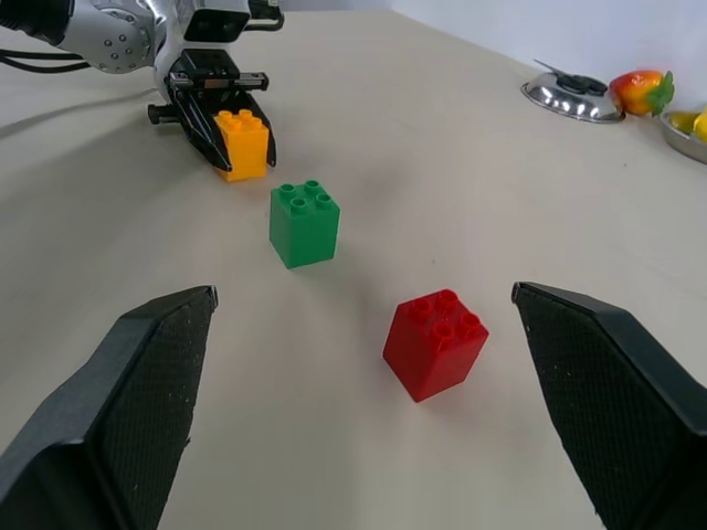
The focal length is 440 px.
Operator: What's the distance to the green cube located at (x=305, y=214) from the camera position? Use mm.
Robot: About 244 millimeters.
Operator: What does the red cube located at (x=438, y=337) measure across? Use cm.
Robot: About 4.9 centimeters.
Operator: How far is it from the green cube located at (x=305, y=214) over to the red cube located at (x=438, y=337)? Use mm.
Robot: About 103 millimeters.
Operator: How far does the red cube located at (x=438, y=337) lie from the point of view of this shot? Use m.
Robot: About 0.187 meters.
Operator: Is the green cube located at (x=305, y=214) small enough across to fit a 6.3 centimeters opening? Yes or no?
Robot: Yes.
